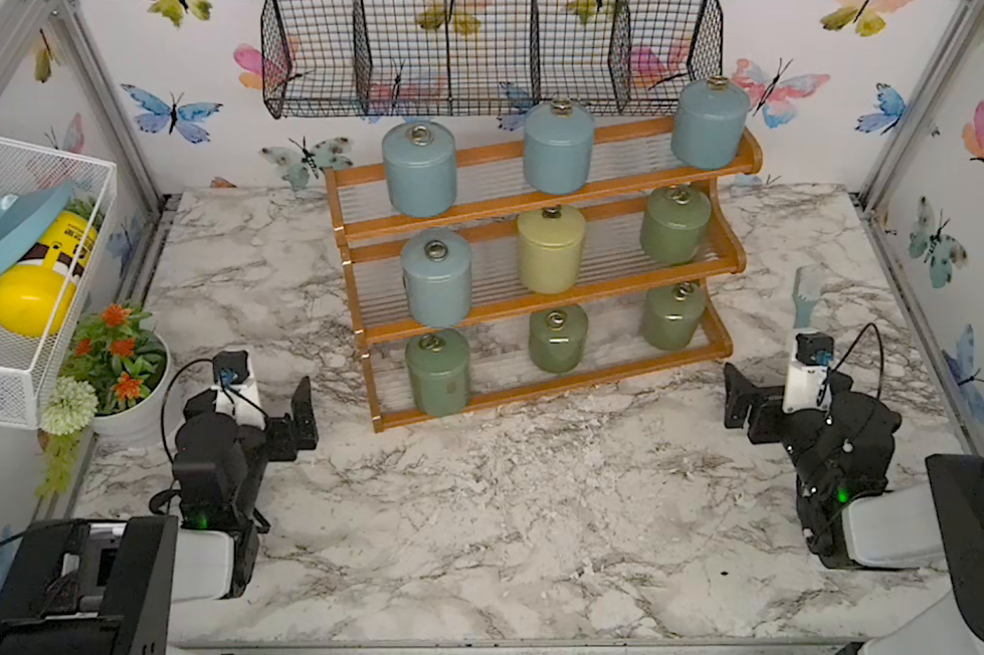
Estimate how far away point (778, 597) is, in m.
0.847
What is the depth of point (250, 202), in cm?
124.3
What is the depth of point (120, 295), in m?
1.176
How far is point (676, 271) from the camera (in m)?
0.929
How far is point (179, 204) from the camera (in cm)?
124.0
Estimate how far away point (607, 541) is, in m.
0.886
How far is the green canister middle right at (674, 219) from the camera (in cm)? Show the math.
Actual size ≈ 9.2 cm
Edge pixels: (674, 182), (674, 256)
Size in pixels = 256 − 182 = 74 px
Focal length ≈ 760 px
Distance = focal length × actual size / size in pixels = 760 × 9.2 / 74 = 94.5 cm
